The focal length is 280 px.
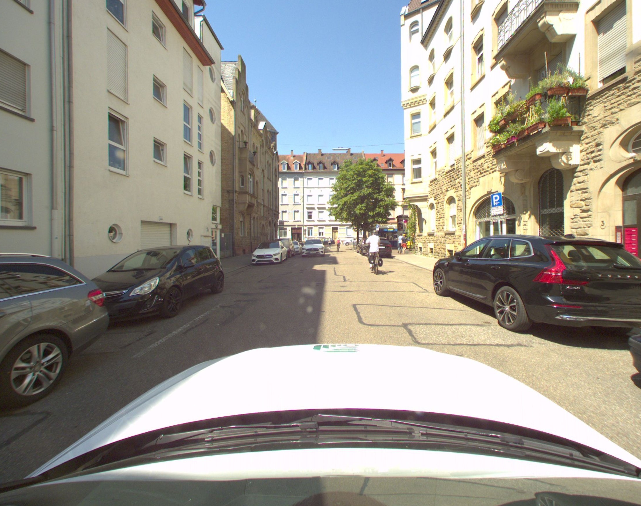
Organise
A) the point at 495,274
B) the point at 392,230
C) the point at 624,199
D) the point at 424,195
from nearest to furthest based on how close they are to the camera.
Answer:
the point at 495,274, the point at 624,199, the point at 424,195, the point at 392,230

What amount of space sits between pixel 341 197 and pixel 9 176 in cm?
2817

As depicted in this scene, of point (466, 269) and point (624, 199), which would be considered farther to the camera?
point (624, 199)

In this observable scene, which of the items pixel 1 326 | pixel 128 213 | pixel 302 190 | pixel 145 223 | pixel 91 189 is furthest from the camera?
pixel 302 190

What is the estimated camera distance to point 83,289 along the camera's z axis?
11.9ft

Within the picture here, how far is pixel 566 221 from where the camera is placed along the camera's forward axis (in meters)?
8.22

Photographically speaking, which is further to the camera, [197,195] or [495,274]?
[197,195]

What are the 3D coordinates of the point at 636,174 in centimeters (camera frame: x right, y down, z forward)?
(779, -191, 649)

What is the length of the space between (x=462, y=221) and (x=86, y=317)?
51.9ft

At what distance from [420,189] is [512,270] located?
17.3 metres

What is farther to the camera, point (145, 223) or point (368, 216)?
point (368, 216)

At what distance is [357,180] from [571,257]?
2829cm

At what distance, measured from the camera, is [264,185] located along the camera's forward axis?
1327 inches

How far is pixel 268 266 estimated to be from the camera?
51.4 ft

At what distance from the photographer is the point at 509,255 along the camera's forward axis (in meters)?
4.77

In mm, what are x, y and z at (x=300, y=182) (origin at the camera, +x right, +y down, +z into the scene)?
(-4064, -15016, 60093)

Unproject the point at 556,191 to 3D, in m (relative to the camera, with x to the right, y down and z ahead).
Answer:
(8.84, -2.29, 10.05)

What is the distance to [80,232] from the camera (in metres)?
9.12

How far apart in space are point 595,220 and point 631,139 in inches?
81.4

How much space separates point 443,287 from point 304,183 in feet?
182

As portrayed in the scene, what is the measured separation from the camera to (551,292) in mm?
3974

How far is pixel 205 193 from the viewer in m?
17.6

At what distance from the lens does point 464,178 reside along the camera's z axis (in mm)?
14394
